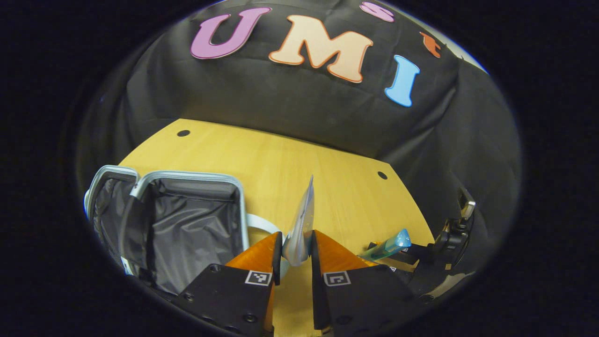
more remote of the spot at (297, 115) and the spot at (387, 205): spot at (297, 115)
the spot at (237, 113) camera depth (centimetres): 53
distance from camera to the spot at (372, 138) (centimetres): 62
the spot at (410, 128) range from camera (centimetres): 57
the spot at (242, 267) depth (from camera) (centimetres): 7
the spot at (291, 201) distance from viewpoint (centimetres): 36
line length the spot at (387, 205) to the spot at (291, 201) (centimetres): 34
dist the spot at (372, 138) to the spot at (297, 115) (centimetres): 36
